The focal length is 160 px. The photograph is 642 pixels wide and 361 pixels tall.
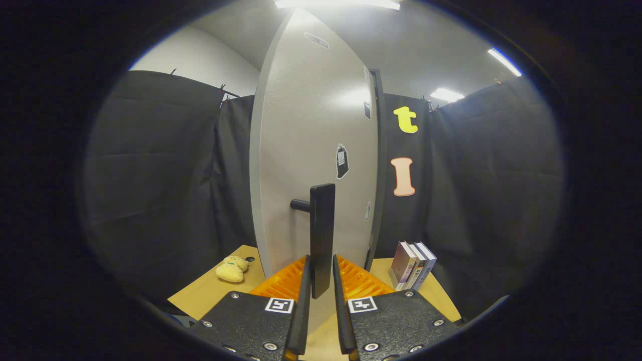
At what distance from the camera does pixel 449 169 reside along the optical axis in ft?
2.92

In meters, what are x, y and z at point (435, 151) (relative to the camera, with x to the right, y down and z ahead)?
(0.853, -0.313, 1.038)

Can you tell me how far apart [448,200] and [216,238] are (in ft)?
5.67

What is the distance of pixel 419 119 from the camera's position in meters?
1.15

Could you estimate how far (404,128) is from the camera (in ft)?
3.86

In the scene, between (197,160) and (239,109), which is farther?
(239,109)

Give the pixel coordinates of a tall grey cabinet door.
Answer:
(311,140)

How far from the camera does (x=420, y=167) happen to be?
1144 mm

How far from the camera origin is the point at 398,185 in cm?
116.1

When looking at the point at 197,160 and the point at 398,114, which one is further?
the point at 398,114

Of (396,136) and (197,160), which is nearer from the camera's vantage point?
(197,160)

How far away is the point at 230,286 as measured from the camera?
50.8 centimetres

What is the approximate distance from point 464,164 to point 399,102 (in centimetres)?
86.4

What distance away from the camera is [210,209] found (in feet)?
3.38

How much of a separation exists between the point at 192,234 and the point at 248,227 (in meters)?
0.46

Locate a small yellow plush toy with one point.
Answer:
[231, 268]

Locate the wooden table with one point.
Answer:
[205,294]

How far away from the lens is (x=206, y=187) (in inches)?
40.14

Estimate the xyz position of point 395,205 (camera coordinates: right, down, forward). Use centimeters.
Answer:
(53.9, 15.9, 115.8)

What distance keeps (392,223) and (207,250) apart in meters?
1.46
